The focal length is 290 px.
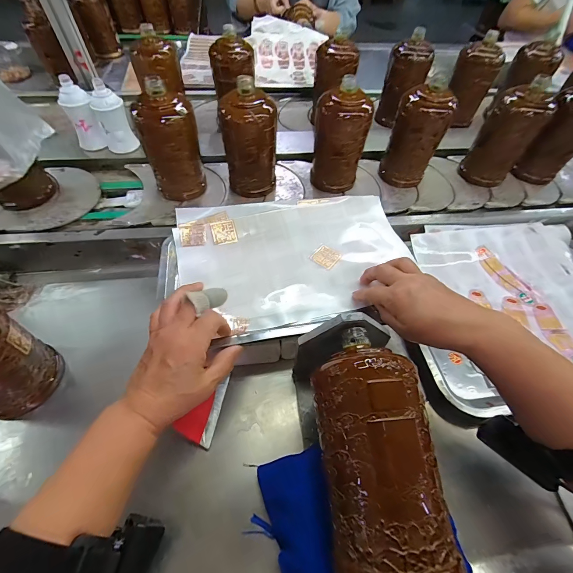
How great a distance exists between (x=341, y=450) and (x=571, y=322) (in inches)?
17.13

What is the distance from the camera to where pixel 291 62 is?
0.875 metres

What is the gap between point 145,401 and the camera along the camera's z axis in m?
0.262

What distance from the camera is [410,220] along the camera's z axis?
1.719ft

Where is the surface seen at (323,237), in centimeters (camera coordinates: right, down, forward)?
(5.7, -7.5, 45.2)

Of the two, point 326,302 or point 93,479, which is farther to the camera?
point 326,302

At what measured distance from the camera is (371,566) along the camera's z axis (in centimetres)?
18.9

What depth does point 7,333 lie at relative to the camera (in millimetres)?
297

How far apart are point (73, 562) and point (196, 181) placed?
0.509 m

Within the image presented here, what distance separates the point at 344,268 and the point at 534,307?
0.308m

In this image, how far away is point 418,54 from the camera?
0.629 metres

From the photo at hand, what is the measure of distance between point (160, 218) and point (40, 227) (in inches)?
7.45

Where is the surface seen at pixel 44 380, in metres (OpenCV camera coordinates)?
(-0.282, 0.110, 0.342)

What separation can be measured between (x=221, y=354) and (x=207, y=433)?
95 mm

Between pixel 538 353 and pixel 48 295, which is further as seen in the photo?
pixel 48 295

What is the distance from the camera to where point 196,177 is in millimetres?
530

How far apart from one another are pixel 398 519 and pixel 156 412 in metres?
0.204

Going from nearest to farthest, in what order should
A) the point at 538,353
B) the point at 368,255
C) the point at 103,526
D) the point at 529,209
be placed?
the point at 103,526
the point at 538,353
the point at 368,255
the point at 529,209

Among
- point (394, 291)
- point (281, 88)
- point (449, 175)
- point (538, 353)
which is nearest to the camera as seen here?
point (538, 353)

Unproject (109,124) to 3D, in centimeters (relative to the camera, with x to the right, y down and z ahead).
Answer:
(-33.9, -31.0, 56.0)

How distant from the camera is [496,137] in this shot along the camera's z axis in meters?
0.555

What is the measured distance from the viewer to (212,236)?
17.41 inches

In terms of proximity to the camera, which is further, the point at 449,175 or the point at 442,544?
the point at 449,175
